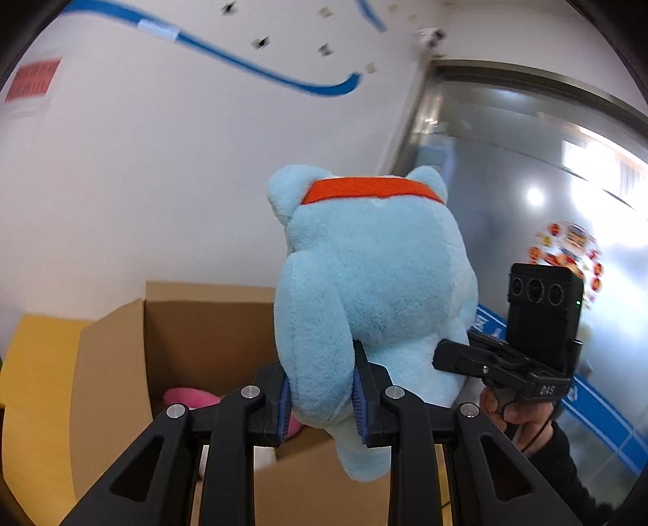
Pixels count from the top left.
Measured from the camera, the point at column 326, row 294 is 9.6 centimeters away.
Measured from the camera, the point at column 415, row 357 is 12.2 centimeters away.
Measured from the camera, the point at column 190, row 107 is 51.2 centimeters away.
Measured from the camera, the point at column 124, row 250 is 58.3 centimeters away.
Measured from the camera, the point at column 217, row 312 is 49.7 centimeters away.
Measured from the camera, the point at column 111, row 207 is 51.0 centimeters away.
